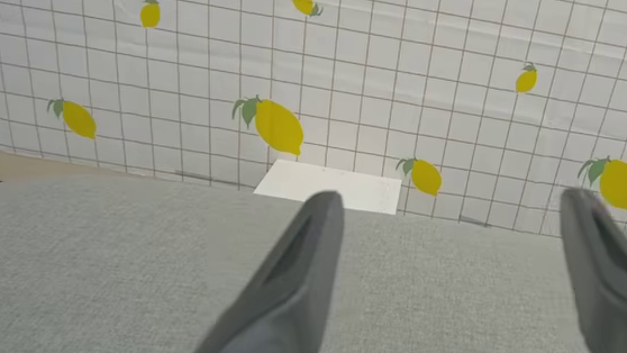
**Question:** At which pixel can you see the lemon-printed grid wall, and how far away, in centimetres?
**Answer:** <343, 32>, 84.5 cm

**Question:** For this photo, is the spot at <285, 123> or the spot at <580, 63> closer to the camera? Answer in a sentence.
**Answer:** It's the spot at <580, 63>.

